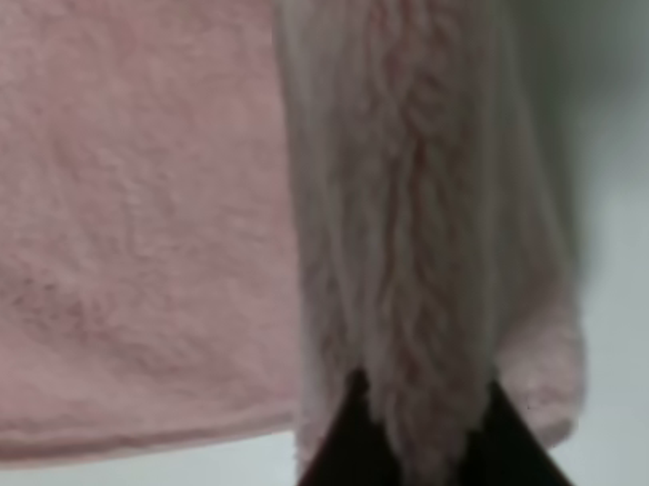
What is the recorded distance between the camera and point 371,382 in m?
0.108

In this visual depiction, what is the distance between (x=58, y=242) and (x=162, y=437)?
2.09 inches

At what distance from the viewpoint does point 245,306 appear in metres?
0.226

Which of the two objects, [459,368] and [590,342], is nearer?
[459,368]

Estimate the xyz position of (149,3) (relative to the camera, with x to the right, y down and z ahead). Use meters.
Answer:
(-0.038, -0.052, 0.213)

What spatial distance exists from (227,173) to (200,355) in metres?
0.044

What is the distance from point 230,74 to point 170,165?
2.7cm

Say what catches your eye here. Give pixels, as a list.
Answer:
- cloth [390,223]

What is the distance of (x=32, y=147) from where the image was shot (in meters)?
0.230

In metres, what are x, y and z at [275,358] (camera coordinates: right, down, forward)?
(-0.011, 0.026, 0.223)

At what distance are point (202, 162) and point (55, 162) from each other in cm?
3.6

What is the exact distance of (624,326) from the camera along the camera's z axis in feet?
0.757

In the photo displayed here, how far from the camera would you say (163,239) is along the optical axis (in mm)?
230

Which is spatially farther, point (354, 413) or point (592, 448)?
point (592, 448)

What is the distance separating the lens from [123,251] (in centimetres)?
23.3

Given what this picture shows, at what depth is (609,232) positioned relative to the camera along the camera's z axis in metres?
0.226

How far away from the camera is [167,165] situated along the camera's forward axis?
0.224 metres
